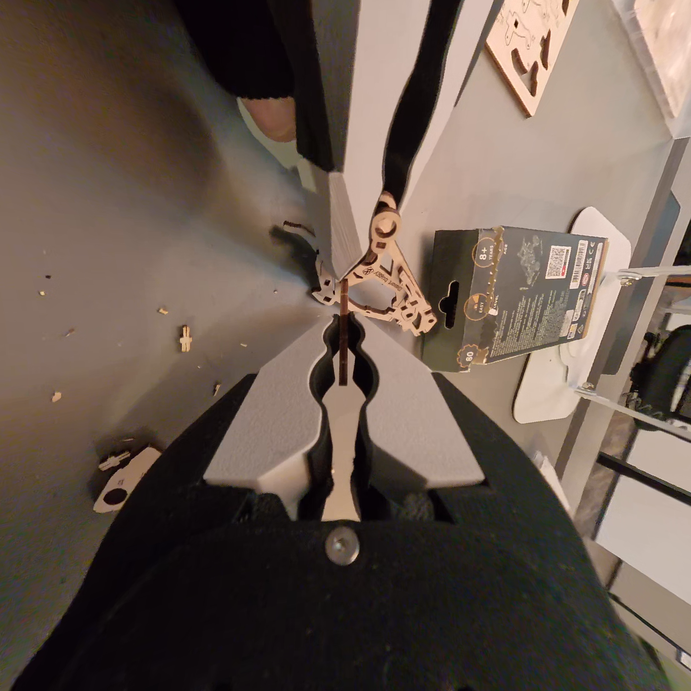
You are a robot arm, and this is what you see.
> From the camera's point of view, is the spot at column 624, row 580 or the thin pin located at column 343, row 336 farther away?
The spot at column 624, row 580.
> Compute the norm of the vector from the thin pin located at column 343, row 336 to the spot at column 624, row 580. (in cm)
Around 585.0 centimeters.
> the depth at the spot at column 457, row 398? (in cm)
Around 8.5 centimeters.
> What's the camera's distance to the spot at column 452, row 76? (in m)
Around 0.091 meters.
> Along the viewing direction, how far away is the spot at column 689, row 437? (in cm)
Around 24.7 centimeters.
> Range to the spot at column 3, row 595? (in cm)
Around 11.6 centimeters.
